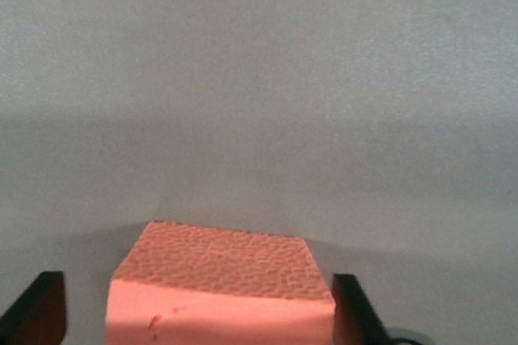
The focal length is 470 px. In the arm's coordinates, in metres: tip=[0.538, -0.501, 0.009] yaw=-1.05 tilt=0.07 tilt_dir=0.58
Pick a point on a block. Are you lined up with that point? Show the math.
Block: at (219, 322)
Going straight down, the gripper lands at: (197, 302)
Error right in the picture ≈ 0.009 m
Error up in the picture ≈ 0.013 m, ignoring height (the point only appears below the landing spot because of the viewpoint)
Picture right, in the arm's axes = (cos(yaw), sin(yaw)) = (cos(-1.05), sin(-1.05)) = (0.498, -0.867)
Picture up, in the arm's axes = (-sin(yaw), cos(yaw)) = (0.867, 0.498)
Move = error right × picture right + error up × picture up = 0.009 × (0.498, -0.867) + 0.013 × (0.867, 0.498) = (0.016, -0.001) m
Goal = tip + move = (0.538, -0.501) + (0.016, -0.001) = (0.554, -0.502) m
Length of the move = √(0.016² + (-0.001)²) = 0.016 m
Lined up (within 0.02 m)? 0.016 < 0.02, so yes
